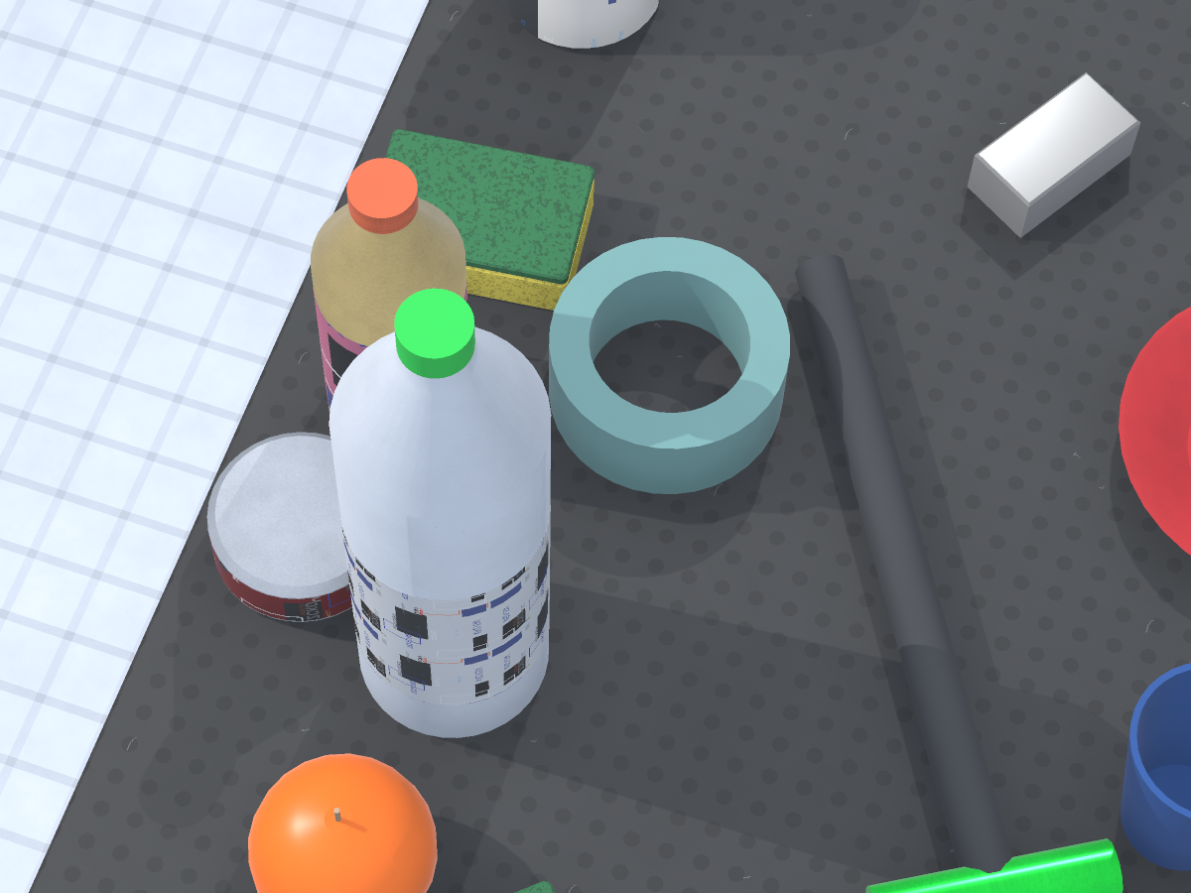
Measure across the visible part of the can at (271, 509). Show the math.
Real size: about 8.5 cm
Opposite edges: (263, 440), (286, 620)
Size in pixels = sqrt((286 - 263)^2 + (620 - 440)^2) = 181 px
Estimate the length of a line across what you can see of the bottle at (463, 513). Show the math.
Real size: about 8.6 cm
Opposite edges: (340, 513), (550, 513)
Size in pixels = 550 - 340 = 210 px
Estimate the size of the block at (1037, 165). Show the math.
Real size: about 8.3 cm
Opposite edges: (986, 204), (1120, 103)
Size in pixels = sqrt((1120 - 986)^2 + (204 - 103)^2) = 168 px
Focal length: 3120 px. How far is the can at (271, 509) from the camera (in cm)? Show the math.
Distance from the camera = focal length * real size / size in pixels = 3120 * 8.5 / 181 = 146.5 cm
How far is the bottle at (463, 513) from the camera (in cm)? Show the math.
Distance from the camera = focal length * real size / size in pixels = 3120 * 8.6 / 210 = 127.8 cm
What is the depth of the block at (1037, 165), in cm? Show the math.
Distance from the camera = focal length * real size / size in pixels = 3120 * 8.3 / 168 = 154.1 cm
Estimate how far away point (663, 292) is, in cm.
149.9
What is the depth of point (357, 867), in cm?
132.1
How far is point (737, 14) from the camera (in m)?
1.606
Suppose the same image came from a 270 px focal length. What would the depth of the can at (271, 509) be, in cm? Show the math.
Distance from the camera = focal length * real size / size in pixels = 270 * 8.5 / 181 = 12.7 cm
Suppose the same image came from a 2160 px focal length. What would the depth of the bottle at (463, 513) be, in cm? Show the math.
Distance from the camera = focal length * real size / size in pixels = 2160 * 8.6 / 210 = 88.5 cm
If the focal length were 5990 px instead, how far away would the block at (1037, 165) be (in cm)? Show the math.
Distance from the camera = focal length * real size / size in pixels = 5990 * 8.3 / 168 = 295.9 cm
